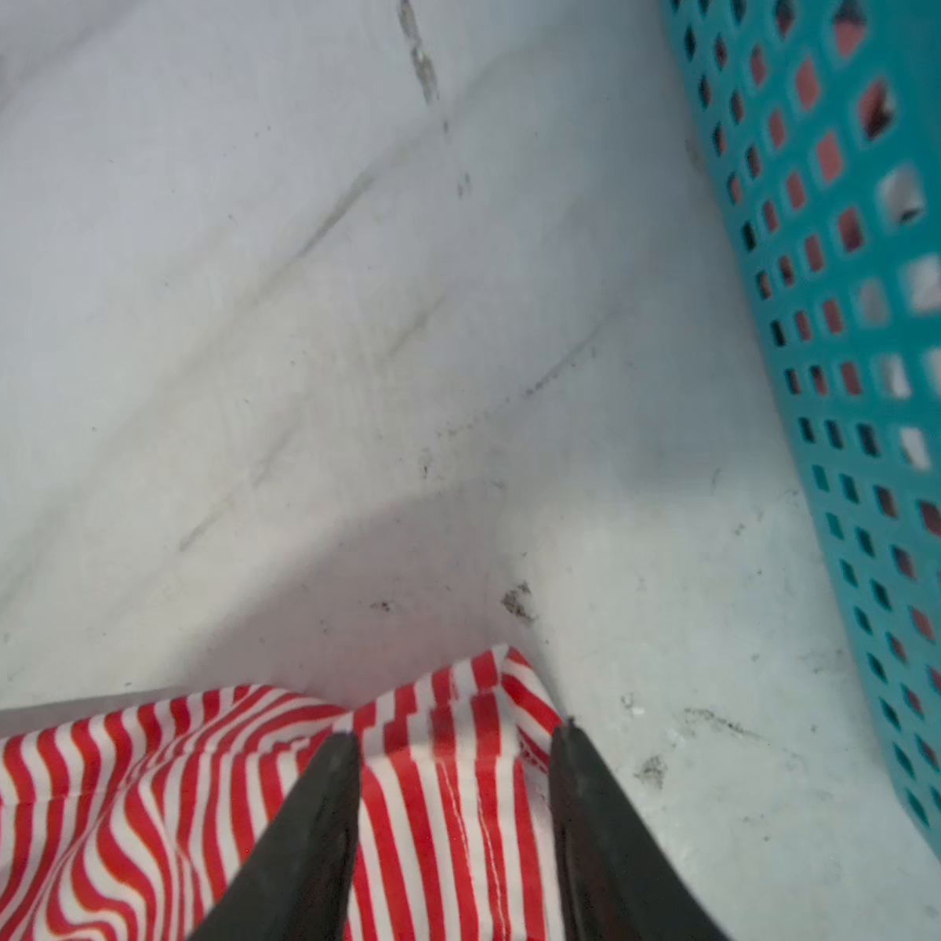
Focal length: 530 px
Query: Shift the hand to face the striped cloth @ (85, 828): how much over and up or down?
a) right 0.103 m and up 0.064 m
b) right 0.103 m and down 0.064 m
c) left 0.103 m and down 0.064 m
d) left 0.103 m and up 0.064 m
Result: c
Query: What's the along-axis gap between the gripper tips and the striped cloth @ (85, 828)?
Result: 0.026 m
